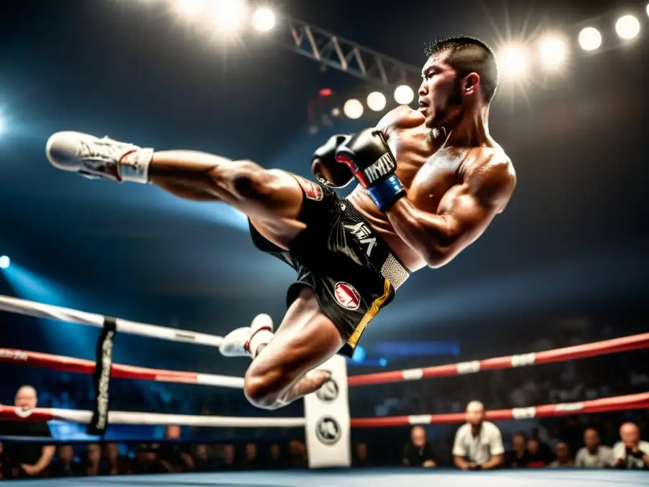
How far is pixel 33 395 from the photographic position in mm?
2977

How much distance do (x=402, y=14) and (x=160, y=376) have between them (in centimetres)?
411

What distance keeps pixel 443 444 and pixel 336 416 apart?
265cm

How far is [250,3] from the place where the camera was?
4.80m

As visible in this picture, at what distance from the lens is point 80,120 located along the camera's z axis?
20.7 feet

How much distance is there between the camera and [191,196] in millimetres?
1469

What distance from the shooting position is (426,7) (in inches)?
208

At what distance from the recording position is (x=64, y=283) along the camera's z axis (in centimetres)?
794

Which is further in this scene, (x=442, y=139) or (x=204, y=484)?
(x=204, y=484)

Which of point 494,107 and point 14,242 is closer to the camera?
point 494,107

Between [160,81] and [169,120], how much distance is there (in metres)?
0.78

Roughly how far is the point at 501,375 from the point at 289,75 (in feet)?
13.3

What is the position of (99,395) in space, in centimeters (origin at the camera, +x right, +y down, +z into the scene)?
(-97, 65, 243)

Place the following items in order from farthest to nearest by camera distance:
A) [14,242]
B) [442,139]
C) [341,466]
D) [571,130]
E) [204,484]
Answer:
[14,242]
[571,130]
[341,466]
[204,484]
[442,139]

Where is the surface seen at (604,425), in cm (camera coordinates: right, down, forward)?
(242, 157, 487)

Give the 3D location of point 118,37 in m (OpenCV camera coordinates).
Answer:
(-1.94, -1.95, 5.32)

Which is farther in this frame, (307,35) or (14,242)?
(14,242)

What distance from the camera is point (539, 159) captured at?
6.54 meters

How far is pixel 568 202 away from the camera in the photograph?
23.5ft

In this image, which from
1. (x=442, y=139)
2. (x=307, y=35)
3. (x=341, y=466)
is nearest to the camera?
(x=442, y=139)

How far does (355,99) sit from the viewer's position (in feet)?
19.2

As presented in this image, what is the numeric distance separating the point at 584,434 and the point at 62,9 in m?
5.61

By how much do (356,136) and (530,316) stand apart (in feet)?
25.7
